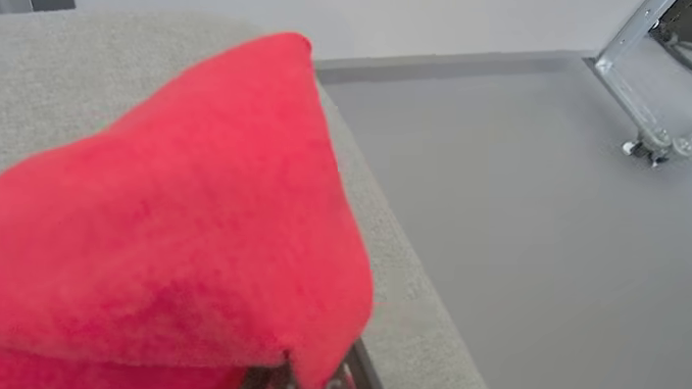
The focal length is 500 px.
how far away is point [110, 104] from the camera in this shot
In cm, please.
29.4

Please tell me the depth of point [319, 0] as seen from the camera. In cm, please.
71.6

Find the distance between point [11, 125] and the camera. In cm, please.
26.5

Based on this photo, what's the distance between point [319, 0] and point [110, 104] (cm)?
48.3

Is point [429, 306] more in the foreground than point [404, 44]? Answer yes or no.
Yes

Tell me the distance between the camera and point [449, 35]. In cm, please.
88.3

What's the distance from my viewpoint to point [15, 57] (cm)?
30.2

